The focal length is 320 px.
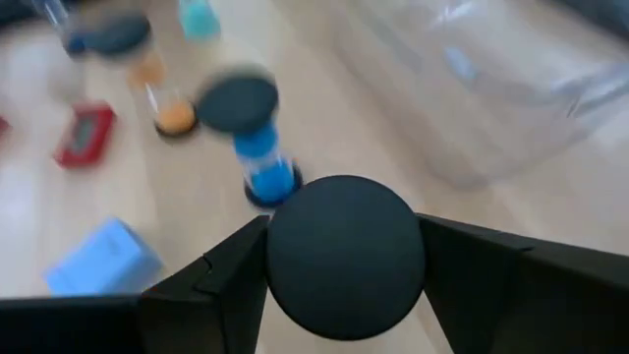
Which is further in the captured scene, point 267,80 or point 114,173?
point 114,173

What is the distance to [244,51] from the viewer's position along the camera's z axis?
347 millimetres

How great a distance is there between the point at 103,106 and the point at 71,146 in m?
0.049

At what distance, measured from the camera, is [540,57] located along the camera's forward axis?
11.42 inches

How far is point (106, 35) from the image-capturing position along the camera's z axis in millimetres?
219

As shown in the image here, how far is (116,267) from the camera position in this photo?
209mm

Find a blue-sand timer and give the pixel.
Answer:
(257, 138)

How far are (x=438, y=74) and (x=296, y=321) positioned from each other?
279 mm

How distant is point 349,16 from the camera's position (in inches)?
14.02

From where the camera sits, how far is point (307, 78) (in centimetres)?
31.4

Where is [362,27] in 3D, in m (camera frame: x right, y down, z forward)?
(0.053, -0.161, 0.343)

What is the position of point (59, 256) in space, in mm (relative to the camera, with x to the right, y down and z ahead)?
(-199, 63, 249)

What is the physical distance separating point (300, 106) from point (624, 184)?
0.251 metres

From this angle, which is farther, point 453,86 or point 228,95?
point 453,86

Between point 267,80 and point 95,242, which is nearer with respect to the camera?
point 267,80

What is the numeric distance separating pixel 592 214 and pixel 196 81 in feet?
1.164

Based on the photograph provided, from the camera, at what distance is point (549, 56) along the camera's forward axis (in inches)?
11.39

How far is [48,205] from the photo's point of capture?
27.5cm
